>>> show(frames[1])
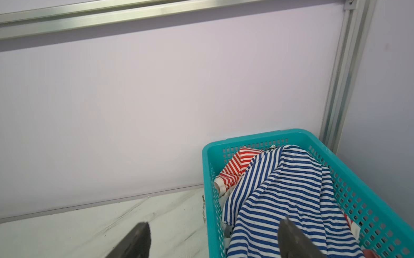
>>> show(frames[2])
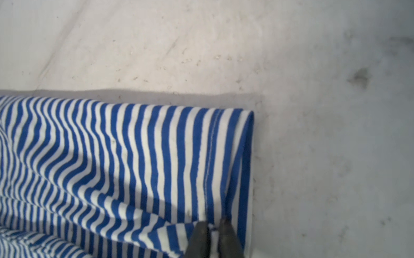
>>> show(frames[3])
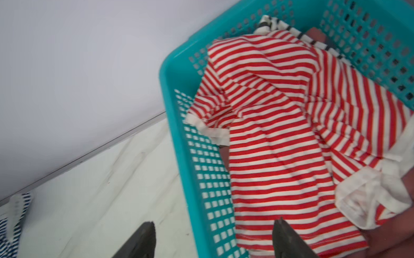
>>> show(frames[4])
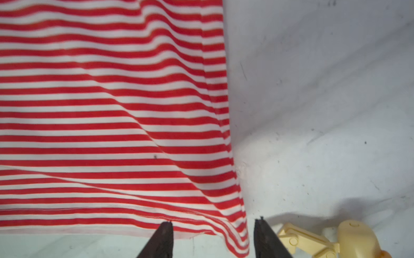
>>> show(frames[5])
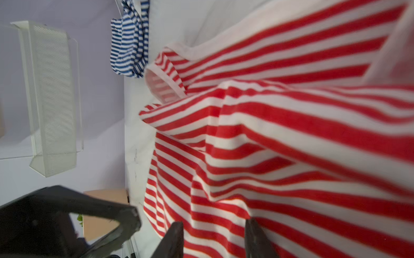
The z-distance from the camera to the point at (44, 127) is 41.5 cm.
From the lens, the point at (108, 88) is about 58.7 cm away.
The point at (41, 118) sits 40.5 cm from the camera.
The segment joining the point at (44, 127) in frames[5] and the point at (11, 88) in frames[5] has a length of 16.8 cm.
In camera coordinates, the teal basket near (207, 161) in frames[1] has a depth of 38.6 cm.
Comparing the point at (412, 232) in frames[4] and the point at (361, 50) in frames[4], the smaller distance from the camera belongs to the point at (361, 50) in frames[4].
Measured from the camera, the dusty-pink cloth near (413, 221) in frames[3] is 15.2 cm away.
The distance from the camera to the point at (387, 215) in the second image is 7.4 cm.
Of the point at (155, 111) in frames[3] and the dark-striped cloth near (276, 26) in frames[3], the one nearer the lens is the dark-striped cloth near (276, 26) in frames[3].
